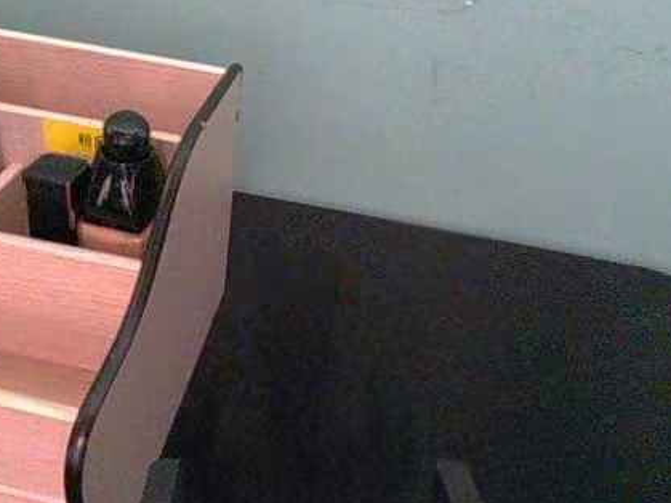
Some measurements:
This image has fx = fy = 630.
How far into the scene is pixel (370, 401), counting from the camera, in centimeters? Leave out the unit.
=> 32.4
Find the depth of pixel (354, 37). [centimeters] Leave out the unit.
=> 40.4
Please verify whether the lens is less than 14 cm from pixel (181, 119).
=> No
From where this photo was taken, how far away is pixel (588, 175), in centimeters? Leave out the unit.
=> 44.3
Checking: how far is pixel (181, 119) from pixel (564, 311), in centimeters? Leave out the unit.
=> 26.6
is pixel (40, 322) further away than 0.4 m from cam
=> No
